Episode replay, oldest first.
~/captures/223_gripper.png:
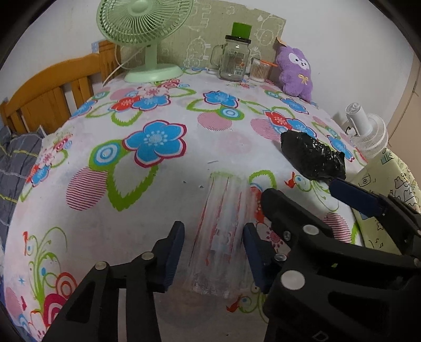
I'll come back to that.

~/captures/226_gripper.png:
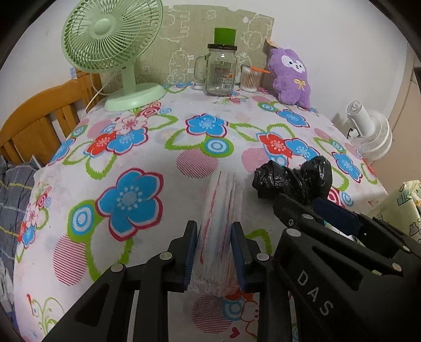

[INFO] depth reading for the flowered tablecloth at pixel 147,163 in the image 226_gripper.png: 7.9 inches
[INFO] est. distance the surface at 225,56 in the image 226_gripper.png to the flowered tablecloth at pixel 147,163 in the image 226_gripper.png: 12.1 inches
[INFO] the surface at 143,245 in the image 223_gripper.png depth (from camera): 4.5 inches
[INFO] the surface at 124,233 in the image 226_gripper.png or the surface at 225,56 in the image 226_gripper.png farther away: the surface at 225,56 in the image 226_gripper.png
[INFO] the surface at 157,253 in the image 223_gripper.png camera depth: 3.1 inches
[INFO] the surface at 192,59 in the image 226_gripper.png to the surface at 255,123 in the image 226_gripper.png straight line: 12.8 inches
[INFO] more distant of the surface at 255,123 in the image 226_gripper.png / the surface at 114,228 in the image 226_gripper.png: the surface at 255,123 in the image 226_gripper.png
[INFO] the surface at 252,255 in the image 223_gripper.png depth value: 3.3 inches
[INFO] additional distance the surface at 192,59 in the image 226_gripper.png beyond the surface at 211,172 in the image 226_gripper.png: 7.7 inches
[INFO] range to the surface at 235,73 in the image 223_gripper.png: 14.6 inches
